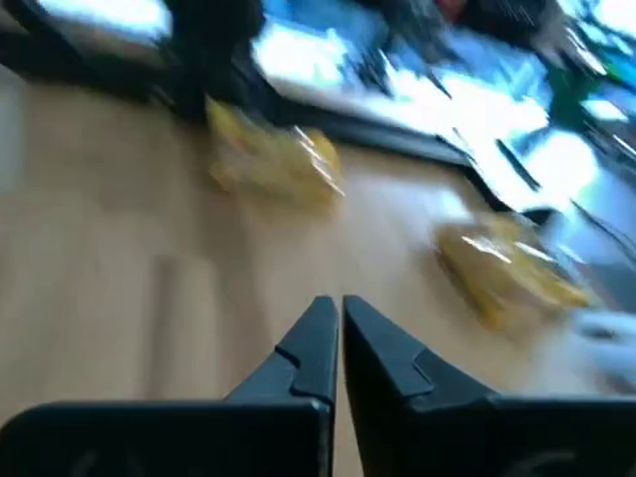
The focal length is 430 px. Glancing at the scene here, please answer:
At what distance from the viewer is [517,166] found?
3043mm

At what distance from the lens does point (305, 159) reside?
1.368ft

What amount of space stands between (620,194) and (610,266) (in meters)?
1.303

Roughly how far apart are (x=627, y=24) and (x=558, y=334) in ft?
14.376

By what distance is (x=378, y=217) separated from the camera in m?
0.457

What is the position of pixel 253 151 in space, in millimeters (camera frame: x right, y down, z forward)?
(-61, -82, 404)

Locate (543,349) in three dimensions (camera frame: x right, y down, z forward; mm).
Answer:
(207, 102, 400)

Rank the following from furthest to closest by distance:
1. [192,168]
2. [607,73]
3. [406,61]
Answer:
[406,61]
[607,73]
[192,168]

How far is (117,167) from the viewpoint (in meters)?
0.367

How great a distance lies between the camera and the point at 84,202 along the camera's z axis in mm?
326

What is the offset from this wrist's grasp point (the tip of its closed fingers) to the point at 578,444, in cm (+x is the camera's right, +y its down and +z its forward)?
(1.5, -0.1, -7.3)

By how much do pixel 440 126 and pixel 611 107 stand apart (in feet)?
14.139

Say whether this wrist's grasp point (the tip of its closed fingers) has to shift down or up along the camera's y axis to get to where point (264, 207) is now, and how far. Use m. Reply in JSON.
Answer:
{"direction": "up", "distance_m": 0.048}

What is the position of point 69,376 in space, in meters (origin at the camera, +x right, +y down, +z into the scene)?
(-0.138, 0.077, 0.232)

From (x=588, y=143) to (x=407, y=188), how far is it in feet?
14.391

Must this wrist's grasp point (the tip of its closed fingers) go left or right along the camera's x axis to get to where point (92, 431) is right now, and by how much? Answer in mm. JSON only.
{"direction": "left", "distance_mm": 25}

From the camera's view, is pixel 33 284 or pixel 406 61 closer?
pixel 33 284

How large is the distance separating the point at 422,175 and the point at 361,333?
51.1 cm

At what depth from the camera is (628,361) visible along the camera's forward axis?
0.372 meters

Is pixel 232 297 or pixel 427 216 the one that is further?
pixel 427 216

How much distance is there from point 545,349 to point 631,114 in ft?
14.990

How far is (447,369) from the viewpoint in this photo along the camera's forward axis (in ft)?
0.221

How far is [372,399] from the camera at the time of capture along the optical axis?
7.3 cm

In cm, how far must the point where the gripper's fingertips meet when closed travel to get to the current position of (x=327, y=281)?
25.3

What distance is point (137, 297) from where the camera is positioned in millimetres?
284

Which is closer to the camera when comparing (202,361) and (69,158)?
(202,361)

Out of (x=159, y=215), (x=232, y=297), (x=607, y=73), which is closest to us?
(x=232, y=297)
